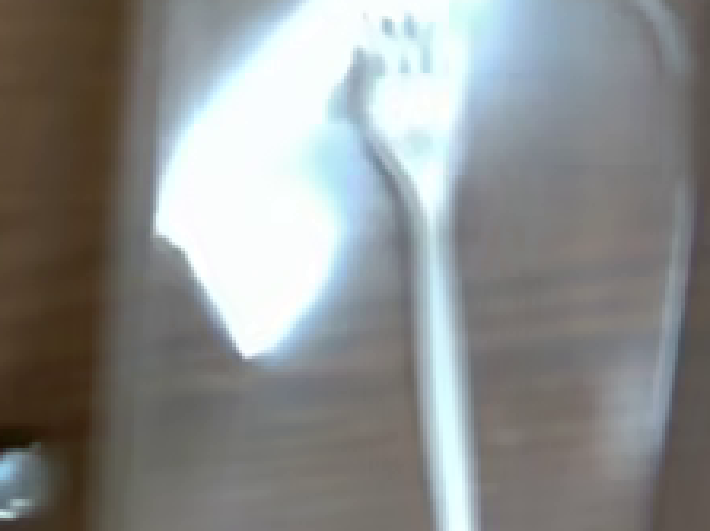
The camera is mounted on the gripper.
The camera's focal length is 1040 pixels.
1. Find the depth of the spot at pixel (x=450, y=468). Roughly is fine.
The distance from the camera to the spot at pixel (x=450, y=468) is 33cm.
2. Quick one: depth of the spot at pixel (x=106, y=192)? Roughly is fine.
Relative to the camera, the spot at pixel (x=106, y=192) sits at a depth of 30cm.
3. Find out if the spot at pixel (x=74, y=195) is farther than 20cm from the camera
Yep.
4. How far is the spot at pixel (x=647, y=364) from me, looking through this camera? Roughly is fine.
The depth of the spot at pixel (x=647, y=364) is 34cm.
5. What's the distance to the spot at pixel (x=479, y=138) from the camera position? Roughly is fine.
The scene depth at the spot at pixel (x=479, y=138) is 32cm.
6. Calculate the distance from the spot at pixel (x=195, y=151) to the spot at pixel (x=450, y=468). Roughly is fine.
Taking depth into account, the spot at pixel (x=195, y=151) and the spot at pixel (x=450, y=468) are 13cm apart.
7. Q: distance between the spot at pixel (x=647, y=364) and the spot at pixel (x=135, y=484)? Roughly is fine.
Measured point to point, the spot at pixel (x=647, y=364) and the spot at pixel (x=135, y=484) are 16cm apart.
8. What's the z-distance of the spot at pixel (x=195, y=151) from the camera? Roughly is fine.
By my estimate, the spot at pixel (x=195, y=151) is 30cm from the camera.
